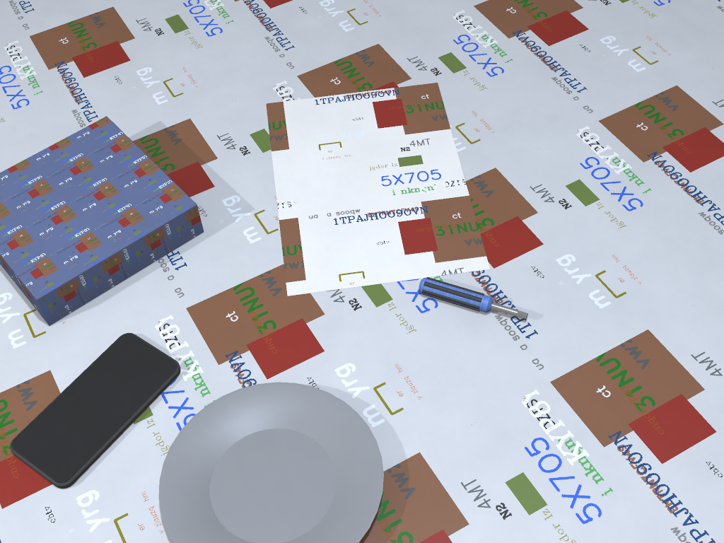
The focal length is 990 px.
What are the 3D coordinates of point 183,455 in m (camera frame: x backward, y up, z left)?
(-0.886, -0.164, 0.159)

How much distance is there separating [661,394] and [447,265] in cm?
24.9

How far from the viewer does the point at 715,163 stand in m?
1.10

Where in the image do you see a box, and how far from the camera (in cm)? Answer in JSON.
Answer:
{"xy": [88, 218], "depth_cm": 103.0}

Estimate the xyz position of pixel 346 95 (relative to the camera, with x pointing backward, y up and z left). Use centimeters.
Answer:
(-120.1, 21.2, 1.9)

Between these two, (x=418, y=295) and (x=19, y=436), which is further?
(x=418, y=295)

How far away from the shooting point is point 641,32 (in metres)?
1.25

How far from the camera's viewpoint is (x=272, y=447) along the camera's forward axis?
0.90 metres

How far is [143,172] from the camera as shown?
106.9cm

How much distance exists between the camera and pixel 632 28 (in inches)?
49.55

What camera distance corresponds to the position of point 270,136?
1.16m

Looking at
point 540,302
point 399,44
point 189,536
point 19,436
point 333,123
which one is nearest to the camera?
point 189,536

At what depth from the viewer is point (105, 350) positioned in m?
0.97

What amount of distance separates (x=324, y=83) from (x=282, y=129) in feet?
0.31

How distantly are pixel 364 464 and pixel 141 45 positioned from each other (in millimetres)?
678

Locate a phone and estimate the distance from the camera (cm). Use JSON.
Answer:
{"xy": [95, 410], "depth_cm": 92.6}

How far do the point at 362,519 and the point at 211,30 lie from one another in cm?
72.1

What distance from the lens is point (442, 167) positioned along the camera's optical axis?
3.668 feet

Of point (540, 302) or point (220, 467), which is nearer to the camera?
point (220, 467)
